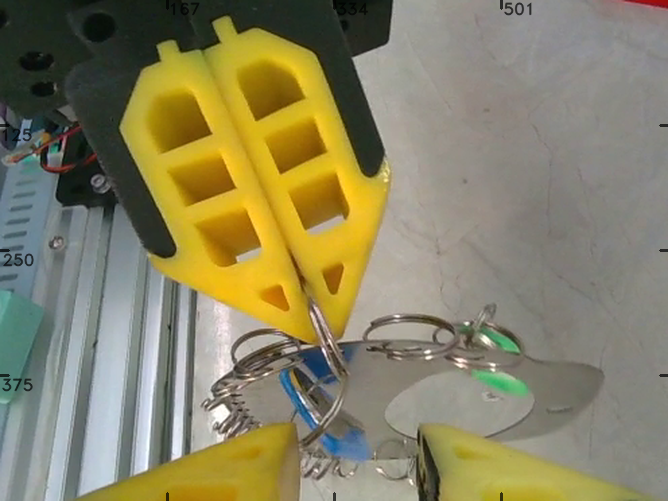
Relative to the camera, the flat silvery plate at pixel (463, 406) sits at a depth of 27.7 cm.
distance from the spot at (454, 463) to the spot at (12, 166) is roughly 42.2 cm
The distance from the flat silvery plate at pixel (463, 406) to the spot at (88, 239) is 26.3 cm.
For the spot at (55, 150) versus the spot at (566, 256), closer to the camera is the spot at (566, 256).
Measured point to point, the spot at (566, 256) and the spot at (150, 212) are 26.7 cm apart.
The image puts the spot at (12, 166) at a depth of 39.7 cm.
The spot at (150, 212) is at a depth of 10.1 cm.
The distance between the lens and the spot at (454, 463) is 7.4 cm.
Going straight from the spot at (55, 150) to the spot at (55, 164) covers 1.4 cm.
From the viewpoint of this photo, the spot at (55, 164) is 38.1 cm away.
